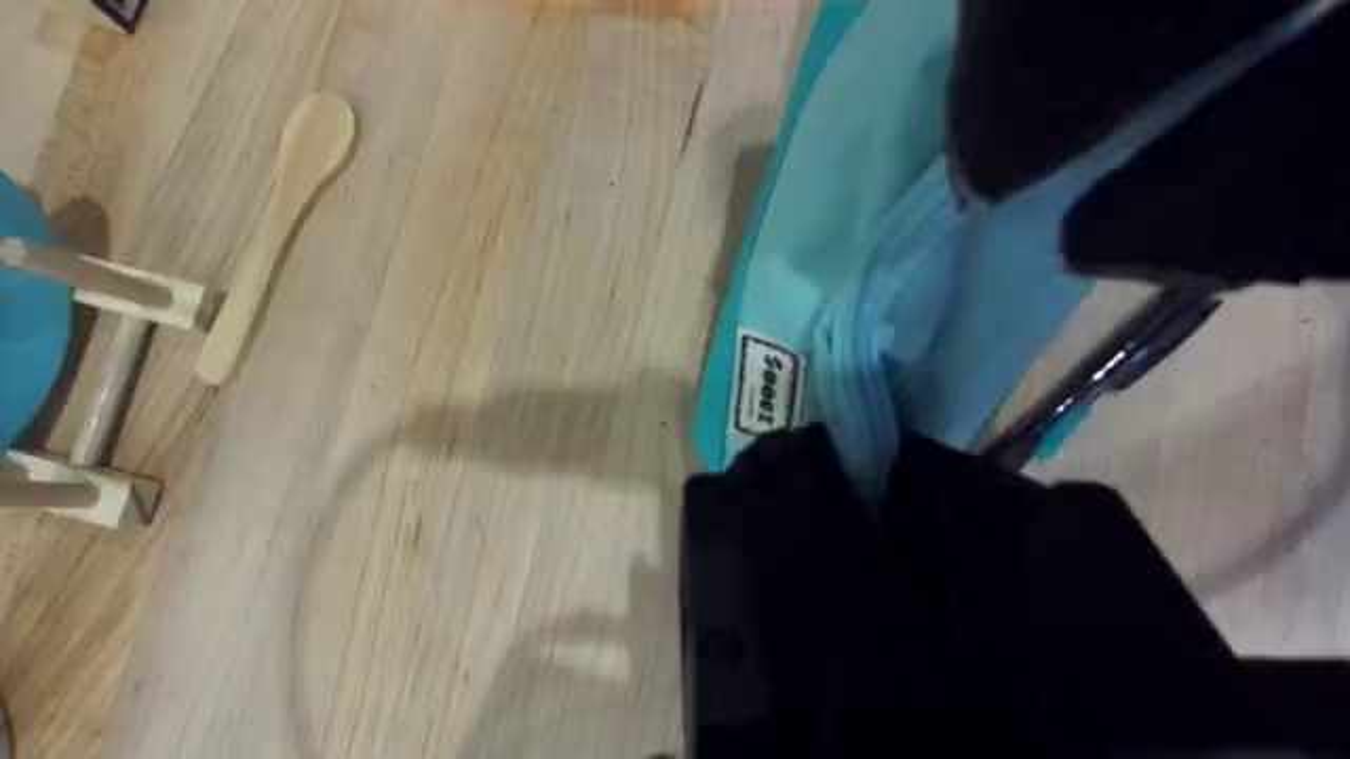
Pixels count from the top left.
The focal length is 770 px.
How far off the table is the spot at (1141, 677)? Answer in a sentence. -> It's 16.7 cm up.
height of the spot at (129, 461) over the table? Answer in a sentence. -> It's 0.0 cm up.
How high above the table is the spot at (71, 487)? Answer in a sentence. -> Its height is 2.7 cm.
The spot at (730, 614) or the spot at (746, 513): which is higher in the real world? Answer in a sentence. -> It's the spot at (730, 614).
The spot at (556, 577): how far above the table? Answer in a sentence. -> Its height is 0.0 cm.
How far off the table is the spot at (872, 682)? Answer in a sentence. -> Its height is 16.9 cm.
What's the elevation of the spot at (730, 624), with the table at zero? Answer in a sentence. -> Its height is 15.9 cm.
